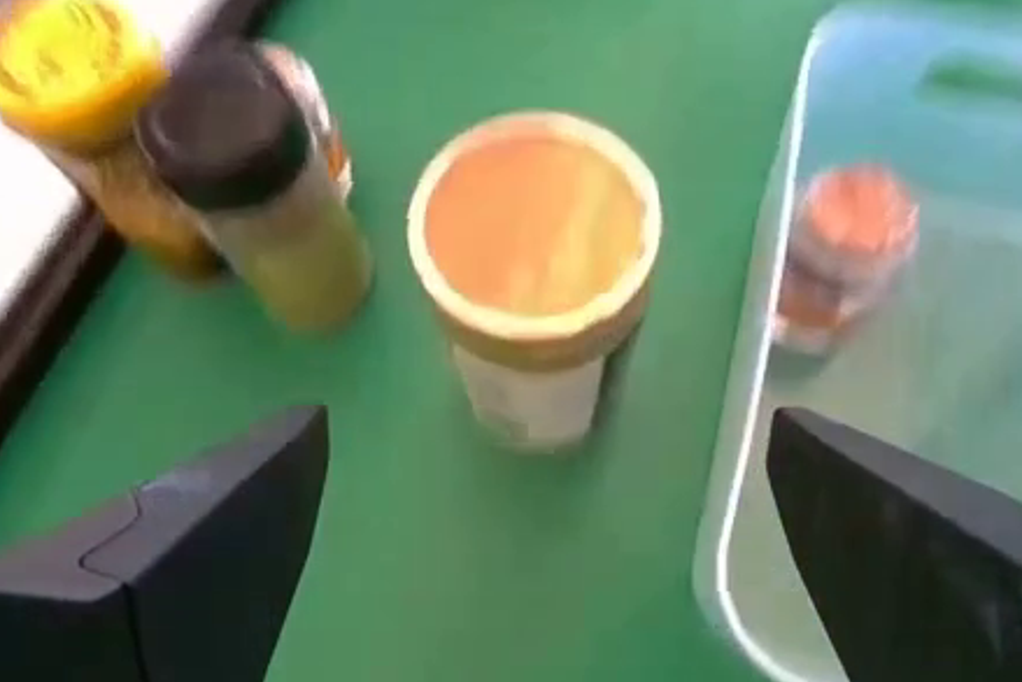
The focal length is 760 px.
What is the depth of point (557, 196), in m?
0.187
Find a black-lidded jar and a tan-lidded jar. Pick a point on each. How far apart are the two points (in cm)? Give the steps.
Black-lidded jar: pixel (226, 140), depth ~ 20.0 cm
Tan-lidded jar: pixel (536, 217), depth ~ 18.9 cm
Offset in the image plane ~ 8.4 cm
Depth offset = 20.0 - 18.9 = 1.1 cm
Straight-line distance = sqrt(offset in the image plane**2 + depth offset**2) = sqrt(8.4**2 + 1.1**2) = 8.5 cm
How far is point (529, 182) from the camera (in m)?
0.187
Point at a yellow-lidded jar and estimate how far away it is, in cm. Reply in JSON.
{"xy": [71, 68], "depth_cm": 21.0}
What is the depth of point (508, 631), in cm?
24.2
